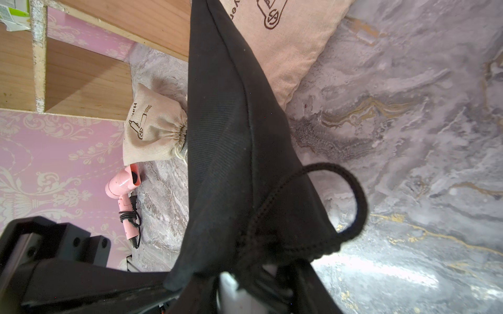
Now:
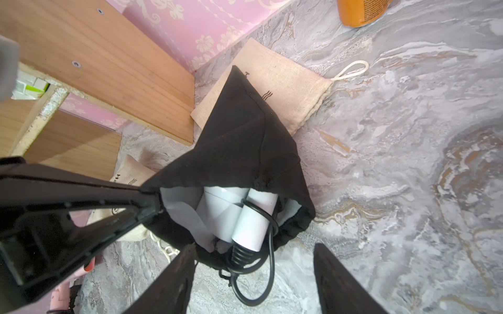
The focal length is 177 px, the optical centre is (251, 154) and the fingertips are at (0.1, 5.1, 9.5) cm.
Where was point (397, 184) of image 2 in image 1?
[434, 70]
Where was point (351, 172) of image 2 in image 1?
[376, 64]
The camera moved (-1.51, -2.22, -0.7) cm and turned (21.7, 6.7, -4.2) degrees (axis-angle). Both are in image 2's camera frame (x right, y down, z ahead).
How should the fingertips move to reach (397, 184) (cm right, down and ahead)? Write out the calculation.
Match in image 1: (434, 70)
Lens distortion: small, but non-square pixels can throw off triangulation
Depth ~ 18.2 cm
Right of the camera ~ 15.1 cm
Down from the camera ~ 2.9 cm
Offset = (right, down, depth) - fingertips = (15.1, 2.9, 18.2) - (0.1, 5.1, 9.5) = (15.0, -2.2, 8.7) cm
Between the fingers? no
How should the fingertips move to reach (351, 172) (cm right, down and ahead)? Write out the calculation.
Match in image 1: (376, 64)
Lens distortion: small, but non-square pixels can throw off triangulation
Depth ~ 20.8 cm
Right of the camera = (x - centre x) * depth / focal length = (351 - 251) * 20.8 / 177 = 11.8 cm
Down from the camera = (y - centre y) * depth / focal length = (172 - 154) * 20.8 / 177 = 2.1 cm
Offset = (right, down, depth) - fingertips = (11.8, 2.1, 20.8) - (0.1, 5.1, 9.5) = (11.7, -3.0, 11.3) cm
Between the fingers? no
